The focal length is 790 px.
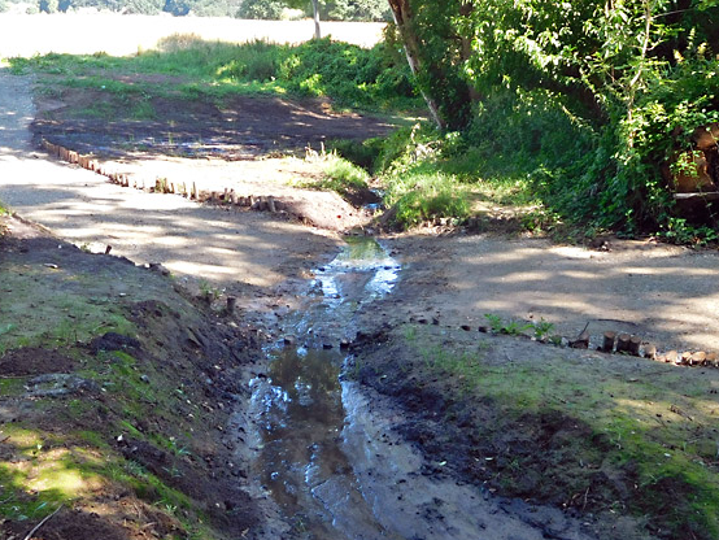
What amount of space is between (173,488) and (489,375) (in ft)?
8.77

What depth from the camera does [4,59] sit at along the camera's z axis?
98.8 ft

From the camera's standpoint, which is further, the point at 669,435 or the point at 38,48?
the point at 38,48

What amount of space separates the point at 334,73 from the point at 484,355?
2420 centimetres

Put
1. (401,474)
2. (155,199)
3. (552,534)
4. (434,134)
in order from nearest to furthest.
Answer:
(552,534)
(401,474)
(155,199)
(434,134)

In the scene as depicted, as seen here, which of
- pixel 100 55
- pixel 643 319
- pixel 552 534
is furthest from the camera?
pixel 100 55

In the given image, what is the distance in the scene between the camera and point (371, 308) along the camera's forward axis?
29.9 feet

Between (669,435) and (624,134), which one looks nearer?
(669,435)

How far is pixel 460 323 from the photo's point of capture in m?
7.83

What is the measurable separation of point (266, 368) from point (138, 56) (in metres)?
27.9

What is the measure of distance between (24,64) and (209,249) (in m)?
21.9

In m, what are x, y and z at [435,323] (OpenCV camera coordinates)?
(0.76, 0.54, 7.83)

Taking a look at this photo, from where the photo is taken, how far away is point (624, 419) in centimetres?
523

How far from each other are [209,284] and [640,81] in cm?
638

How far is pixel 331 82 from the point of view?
29.1 metres

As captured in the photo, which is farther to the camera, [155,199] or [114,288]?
[155,199]

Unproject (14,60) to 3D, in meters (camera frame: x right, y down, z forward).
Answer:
(-12.40, -7.53, 29.64)

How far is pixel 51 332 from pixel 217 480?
6.09 feet

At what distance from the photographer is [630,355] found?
6.54 m

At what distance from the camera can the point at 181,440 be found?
219 inches

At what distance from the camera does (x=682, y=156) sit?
10090mm

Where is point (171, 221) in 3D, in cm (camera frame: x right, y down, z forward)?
(-284, -73, 1222)

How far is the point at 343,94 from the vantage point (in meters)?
28.5
